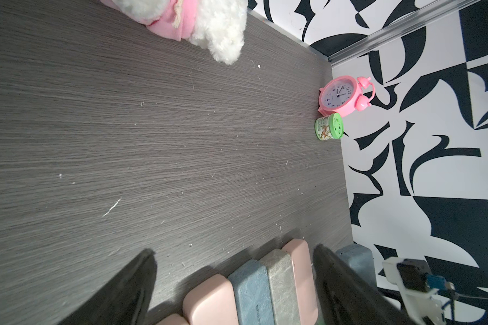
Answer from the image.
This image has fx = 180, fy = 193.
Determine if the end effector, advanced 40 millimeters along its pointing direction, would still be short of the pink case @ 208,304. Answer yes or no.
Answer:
yes
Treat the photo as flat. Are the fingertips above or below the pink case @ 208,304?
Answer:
above
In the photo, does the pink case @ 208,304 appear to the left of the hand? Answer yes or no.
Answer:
yes
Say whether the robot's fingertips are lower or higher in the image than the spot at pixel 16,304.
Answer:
higher
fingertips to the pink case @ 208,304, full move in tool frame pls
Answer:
30 millimeters left, 180 millimeters down and 68 millimeters forward
